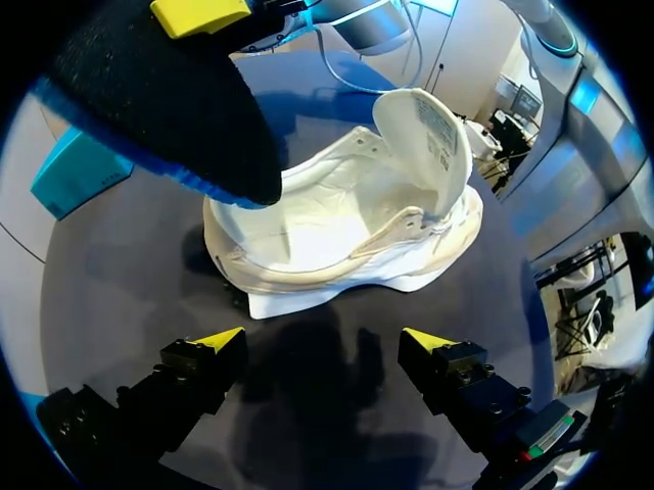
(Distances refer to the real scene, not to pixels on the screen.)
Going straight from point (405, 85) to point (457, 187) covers 237.7 cm.
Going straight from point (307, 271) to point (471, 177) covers 36.3 cm.
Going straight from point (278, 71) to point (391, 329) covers 66.7 cm.
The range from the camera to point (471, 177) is 31.0 cm.
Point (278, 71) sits 44.9 cm from the camera.
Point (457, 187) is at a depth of 9.4 cm.
